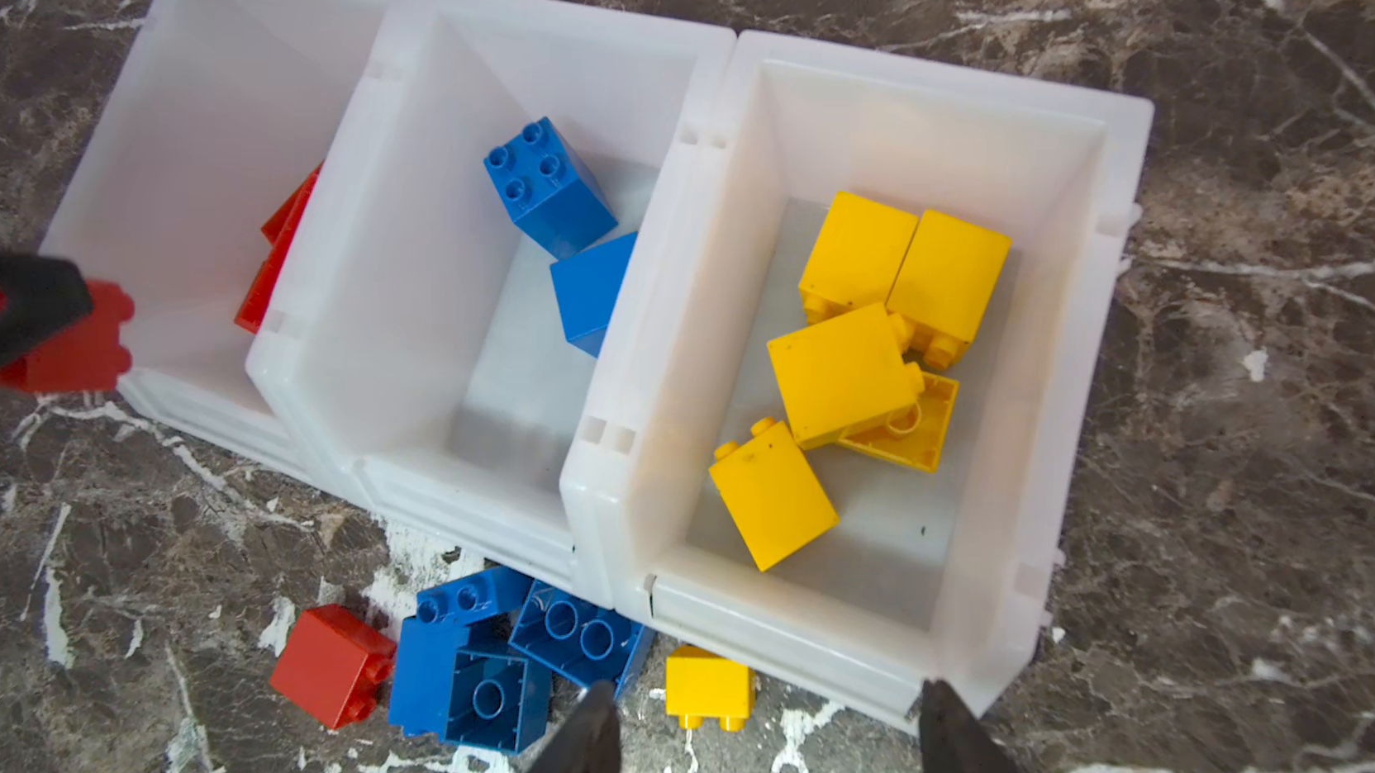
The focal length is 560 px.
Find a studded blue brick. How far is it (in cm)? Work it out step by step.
Position in the image: (547, 187)
Endpoints: (510, 217), (585, 166)
Size in pixels = sqrt((585 - 510)**2 + (217 - 166)**2) = 91 px
Actual size ~ 3.5 cm
Depth = focal length * actual size / size in pixels = 560 * 3.5 / 91 = 21.5 cm
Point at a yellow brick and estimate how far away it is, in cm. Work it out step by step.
Position in the image: (866, 233)
Endpoints: (813, 249), (893, 282)
Size in pixels = sqrt((893 - 813)**2 + (282 - 249)**2) = 87 px
Actual size ~ 3.1 cm
Depth = focal length * actual size / size in pixels = 560 * 3.1 / 87 = 20.0 cm
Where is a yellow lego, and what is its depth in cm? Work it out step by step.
Position in the image: (954, 260)
Endpoints: (898, 274), (985, 308)
Size in pixels = sqrt((985 - 898)**2 + (308 - 274)**2) = 93 px
Actual size ~ 3.1 cm
Depth = focal length * actual size / size in pixels = 560 * 3.1 / 93 = 18.7 cm
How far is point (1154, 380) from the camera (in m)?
0.211
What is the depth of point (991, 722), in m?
0.201
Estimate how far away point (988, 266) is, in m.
0.193
